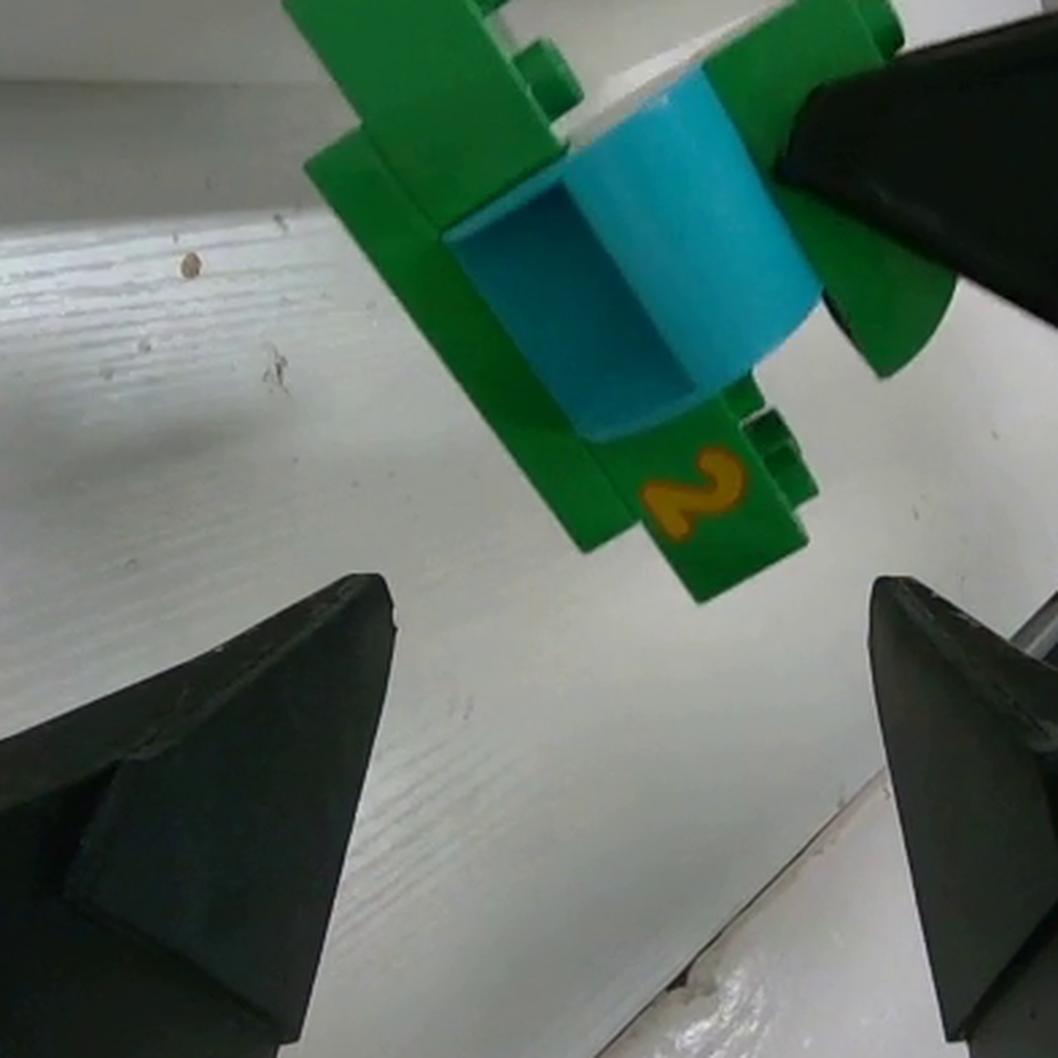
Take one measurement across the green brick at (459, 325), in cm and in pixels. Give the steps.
Real size ≈ 6.2 cm
Opposite edges: (331, 148), (612, 536)
Size in the image = √((612 − 331)² + (536 − 148)²) = 479 px
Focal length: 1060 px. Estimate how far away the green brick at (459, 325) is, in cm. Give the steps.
Depth = focal length × real size ÷ size in the image = 1060 × 6.2 ÷ 479 = 13.7 cm
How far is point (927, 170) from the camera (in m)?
0.13
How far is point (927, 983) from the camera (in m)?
0.37
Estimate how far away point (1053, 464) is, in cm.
52.9
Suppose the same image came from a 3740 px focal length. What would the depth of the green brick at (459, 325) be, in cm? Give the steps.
Depth = focal length × real size ÷ size in the image = 3740 × 6.2 ÷ 479 = 48.4 cm
